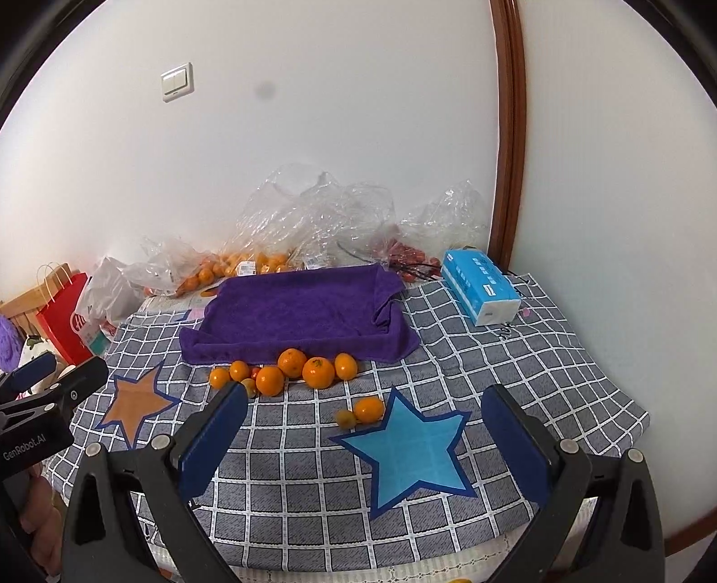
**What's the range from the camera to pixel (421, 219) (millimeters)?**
636 mm.

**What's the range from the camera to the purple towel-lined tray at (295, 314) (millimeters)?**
494 mm.

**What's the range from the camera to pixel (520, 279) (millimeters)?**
563 mm.

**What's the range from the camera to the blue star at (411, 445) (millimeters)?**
280 mm.

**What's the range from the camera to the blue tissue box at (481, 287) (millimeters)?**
426 mm.

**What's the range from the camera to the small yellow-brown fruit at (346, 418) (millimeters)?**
306 mm.

